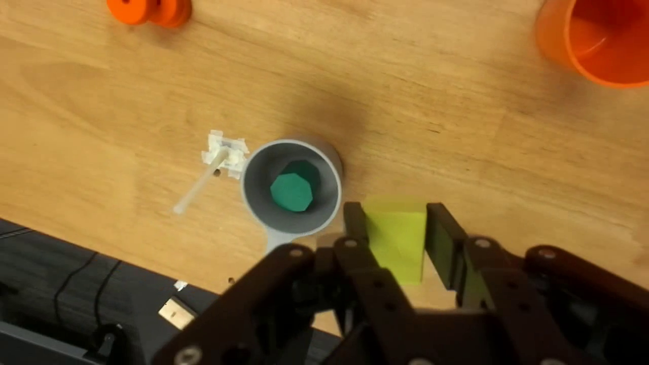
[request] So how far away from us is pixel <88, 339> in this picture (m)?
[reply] 1.566
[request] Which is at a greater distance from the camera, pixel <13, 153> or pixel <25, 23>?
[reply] pixel <13, 153>
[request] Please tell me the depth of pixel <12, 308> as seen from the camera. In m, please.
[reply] 1.583
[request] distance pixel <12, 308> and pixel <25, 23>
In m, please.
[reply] 1.754
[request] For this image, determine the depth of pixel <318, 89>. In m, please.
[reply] 0.331
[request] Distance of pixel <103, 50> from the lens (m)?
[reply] 0.350
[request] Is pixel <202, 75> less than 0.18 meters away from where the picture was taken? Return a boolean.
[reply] False
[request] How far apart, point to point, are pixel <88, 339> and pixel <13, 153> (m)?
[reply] 1.495
